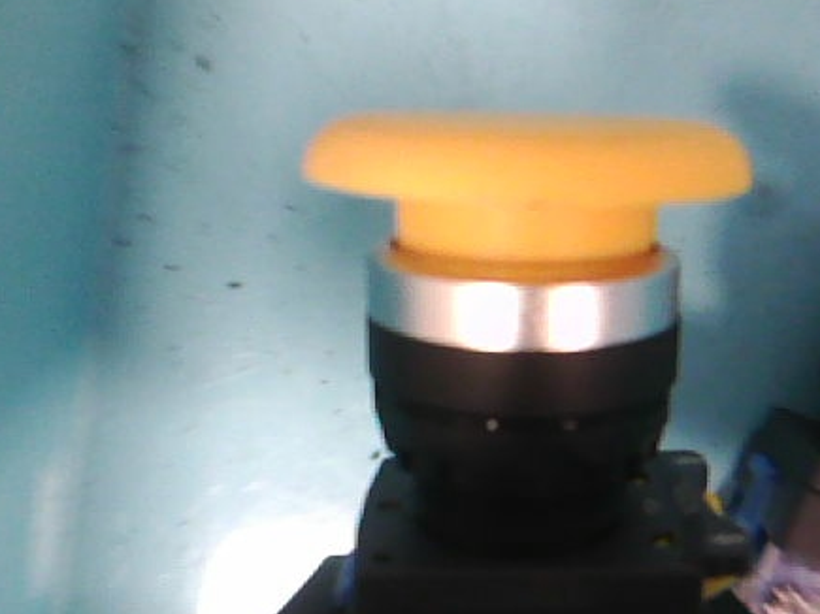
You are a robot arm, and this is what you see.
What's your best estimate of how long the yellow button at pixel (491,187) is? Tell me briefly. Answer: Roughly 1.5 inches at its longest.
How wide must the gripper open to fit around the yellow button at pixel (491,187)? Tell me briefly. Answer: 0.5 inches wide.
